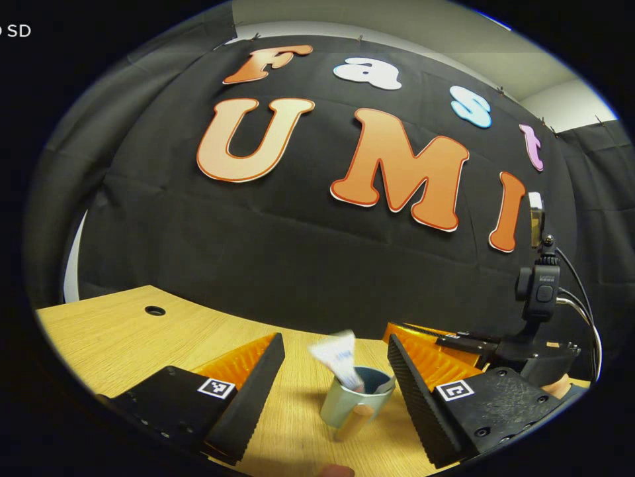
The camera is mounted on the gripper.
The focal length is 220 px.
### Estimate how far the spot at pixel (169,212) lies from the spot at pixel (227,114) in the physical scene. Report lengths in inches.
approx. 14.2 inches

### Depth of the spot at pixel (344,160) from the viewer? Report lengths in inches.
approx. 19.3 inches

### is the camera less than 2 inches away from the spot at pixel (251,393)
no

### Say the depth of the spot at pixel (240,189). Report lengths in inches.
approx. 19.4 inches

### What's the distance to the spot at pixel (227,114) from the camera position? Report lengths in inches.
approx. 18.9 inches

